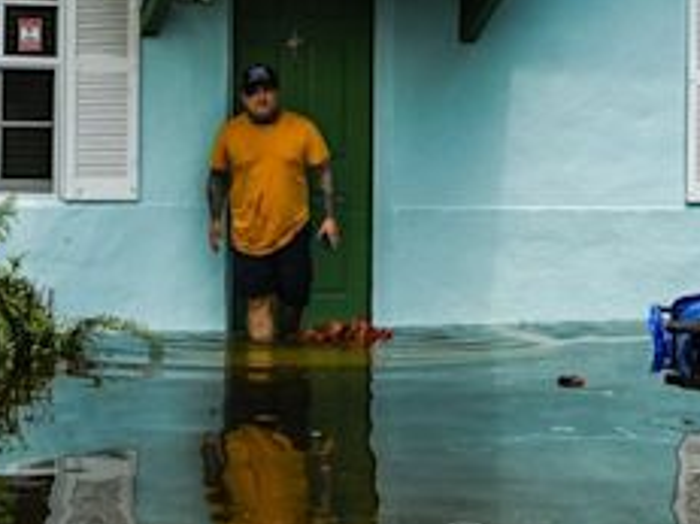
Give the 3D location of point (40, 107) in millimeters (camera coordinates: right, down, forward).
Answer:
(-1850, -925, 14129)

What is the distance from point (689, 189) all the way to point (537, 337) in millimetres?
1565

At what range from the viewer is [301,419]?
11.3 meters

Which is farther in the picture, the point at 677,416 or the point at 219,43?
the point at 219,43

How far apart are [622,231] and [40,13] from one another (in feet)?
13.1

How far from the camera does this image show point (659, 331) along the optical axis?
1316 centimetres

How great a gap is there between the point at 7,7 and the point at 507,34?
3.17 m

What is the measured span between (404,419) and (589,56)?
4.48m

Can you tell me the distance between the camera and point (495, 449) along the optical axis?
34.4 feet

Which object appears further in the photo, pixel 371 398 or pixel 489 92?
pixel 489 92

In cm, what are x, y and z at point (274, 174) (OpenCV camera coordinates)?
(-44, -51, 1380)

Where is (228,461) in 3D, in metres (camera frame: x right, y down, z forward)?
(-0.51, 0.84, 10.02)

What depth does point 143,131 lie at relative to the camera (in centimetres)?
1423

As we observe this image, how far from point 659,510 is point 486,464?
1.21m

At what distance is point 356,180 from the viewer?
14.7 meters

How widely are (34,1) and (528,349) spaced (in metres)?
3.60

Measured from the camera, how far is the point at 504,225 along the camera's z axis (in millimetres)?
14976

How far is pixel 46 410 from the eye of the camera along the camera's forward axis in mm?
11473

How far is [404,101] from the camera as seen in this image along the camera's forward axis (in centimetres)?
1471

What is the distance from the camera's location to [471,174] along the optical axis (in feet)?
48.9
